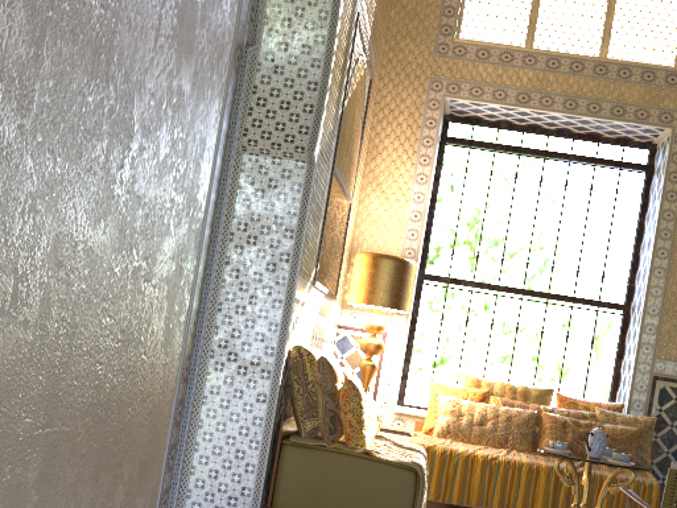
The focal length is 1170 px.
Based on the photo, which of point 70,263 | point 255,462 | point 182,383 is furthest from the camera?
point 255,462

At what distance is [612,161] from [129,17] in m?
12.1

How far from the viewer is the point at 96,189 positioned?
418 centimetres

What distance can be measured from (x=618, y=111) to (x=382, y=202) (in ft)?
10.2

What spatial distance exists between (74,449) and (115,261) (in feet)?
2.43

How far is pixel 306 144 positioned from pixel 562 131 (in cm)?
682

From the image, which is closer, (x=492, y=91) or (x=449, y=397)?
(x=449, y=397)

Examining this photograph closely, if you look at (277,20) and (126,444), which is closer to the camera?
(126,444)

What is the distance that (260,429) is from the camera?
9.63 meters

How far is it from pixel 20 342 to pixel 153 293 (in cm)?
159

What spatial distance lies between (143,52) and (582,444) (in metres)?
10.1

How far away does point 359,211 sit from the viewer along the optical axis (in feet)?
48.6

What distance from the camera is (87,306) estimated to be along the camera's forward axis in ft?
14.0

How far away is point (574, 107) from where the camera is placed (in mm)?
14714

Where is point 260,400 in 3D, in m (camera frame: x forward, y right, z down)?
(9.66, -0.65, 1.22)

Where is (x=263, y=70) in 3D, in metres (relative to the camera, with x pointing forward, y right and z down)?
(9.91, -0.63, -1.53)

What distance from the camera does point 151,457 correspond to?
18.4 ft

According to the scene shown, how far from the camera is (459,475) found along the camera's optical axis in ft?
42.8

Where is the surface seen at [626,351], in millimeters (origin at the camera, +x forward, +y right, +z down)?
(15109, 3710, 1266)

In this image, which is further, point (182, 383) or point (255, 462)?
point (255, 462)

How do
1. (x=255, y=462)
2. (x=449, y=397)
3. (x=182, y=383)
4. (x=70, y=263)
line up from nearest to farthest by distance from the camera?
(x=70, y=263)
(x=182, y=383)
(x=255, y=462)
(x=449, y=397)

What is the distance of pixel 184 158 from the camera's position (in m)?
5.41

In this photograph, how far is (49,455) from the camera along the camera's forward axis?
13.3 feet
